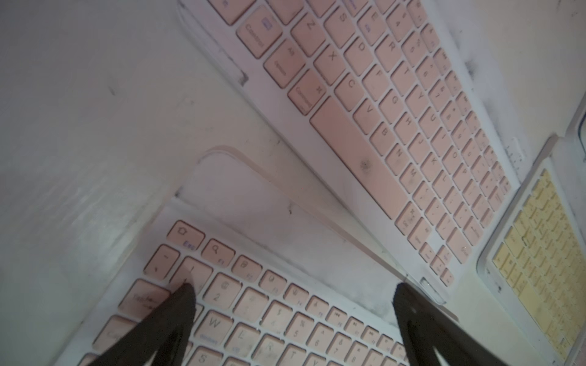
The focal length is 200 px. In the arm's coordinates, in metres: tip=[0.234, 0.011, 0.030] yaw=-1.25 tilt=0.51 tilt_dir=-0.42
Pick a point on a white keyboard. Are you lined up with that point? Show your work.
White keyboard: pixel (351, 71)
Going straight down, the gripper lands at: (281, 274)
Gap right in the image ~ 0.038 m
Gap up in the image ~ 0.103 m
Image right, in the arm's axes = (cos(yaw), sin(yaw)) = (cos(-1.25), sin(-1.25)) = (0.315, -0.949)
Image up, in the arm's axes = (-sin(yaw), cos(yaw)) = (0.949, 0.315)
Move = gap right * image right + gap up * image up = 0.038 * (0.315, -0.949) + 0.103 * (0.949, 0.315) = (0.110, -0.004) m
Target = tip + move = (0.234, 0.011) + (0.110, -0.004) = (0.344, 0.007) m
Distance to move = sqrt(0.110**2 + (-0.004)**2) = 0.110 m
Lined up (within 0.02 m)? 0.110 >= 0.02, so no
